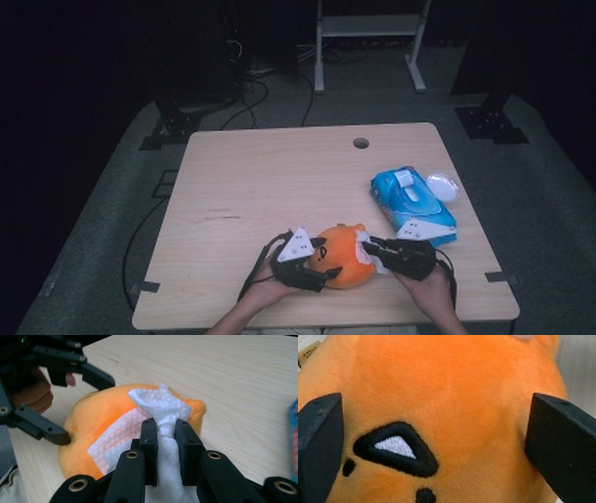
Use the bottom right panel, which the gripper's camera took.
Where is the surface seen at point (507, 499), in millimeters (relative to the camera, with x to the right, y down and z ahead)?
(20, 27, 104)

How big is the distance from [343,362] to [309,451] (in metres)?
0.04

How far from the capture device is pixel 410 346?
10.7cm

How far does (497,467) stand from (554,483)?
18mm

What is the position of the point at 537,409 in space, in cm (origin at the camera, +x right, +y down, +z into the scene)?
(2.7, -0.3, 9.1)

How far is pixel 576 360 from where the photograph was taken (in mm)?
273

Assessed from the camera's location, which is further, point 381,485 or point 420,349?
point 420,349

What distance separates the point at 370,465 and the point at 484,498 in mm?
41

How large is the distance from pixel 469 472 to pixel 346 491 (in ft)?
0.14

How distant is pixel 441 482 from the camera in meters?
0.09

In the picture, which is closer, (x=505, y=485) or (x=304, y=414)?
(x=304, y=414)

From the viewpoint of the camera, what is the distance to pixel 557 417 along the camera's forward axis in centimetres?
8.3

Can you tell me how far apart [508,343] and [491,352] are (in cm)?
1.1

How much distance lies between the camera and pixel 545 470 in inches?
3.49

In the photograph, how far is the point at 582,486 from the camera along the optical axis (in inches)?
2.98

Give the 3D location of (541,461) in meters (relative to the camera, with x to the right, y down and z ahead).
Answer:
(0.028, 0.012, 0.090)

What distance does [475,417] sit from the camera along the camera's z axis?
104mm

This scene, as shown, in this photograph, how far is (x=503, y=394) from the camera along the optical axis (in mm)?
100

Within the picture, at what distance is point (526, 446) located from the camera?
9.8cm

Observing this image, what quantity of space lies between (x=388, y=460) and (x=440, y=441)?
0.057 feet

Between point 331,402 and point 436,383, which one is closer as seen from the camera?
point 331,402
